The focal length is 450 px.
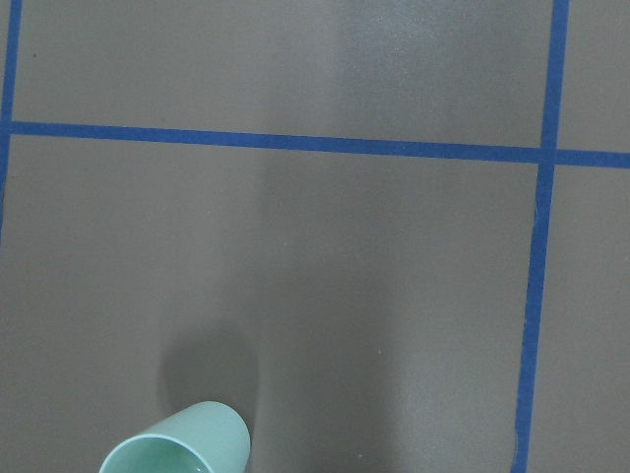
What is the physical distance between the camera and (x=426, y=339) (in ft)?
1.008

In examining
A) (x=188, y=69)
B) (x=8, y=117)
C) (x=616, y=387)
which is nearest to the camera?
(x=616, y=387)

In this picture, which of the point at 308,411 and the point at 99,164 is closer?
the point at 308,411

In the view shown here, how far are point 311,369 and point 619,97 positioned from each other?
10.63 inches

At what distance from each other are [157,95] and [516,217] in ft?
0.881

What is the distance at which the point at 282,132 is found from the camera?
1.057 feet

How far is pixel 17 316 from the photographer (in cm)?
35.4

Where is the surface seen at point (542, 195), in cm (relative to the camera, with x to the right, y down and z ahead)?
(14.8, -2.6, 29.6)

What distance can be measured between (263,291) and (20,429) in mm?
226

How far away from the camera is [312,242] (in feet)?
1.047

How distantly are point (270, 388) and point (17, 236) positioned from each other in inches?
9.08

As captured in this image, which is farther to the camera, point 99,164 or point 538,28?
point 99,164

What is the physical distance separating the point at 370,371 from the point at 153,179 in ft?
0.688

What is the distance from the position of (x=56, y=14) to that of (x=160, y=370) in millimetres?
284

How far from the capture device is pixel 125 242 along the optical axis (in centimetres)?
34.0

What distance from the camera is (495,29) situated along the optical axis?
0.300 meters

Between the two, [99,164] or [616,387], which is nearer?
[616,387]

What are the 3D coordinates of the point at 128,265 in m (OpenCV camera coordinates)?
(-0.140, 0.023, 0.340)

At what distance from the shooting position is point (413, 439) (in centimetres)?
30.8

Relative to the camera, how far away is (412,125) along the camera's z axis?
0.309 meters

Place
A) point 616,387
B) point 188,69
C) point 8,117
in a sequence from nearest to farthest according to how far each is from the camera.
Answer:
point 616,387, point 188,69, point 8,117

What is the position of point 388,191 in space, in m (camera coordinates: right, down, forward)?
(0.050, -0.030, 0.311)

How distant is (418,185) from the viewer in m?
0.308
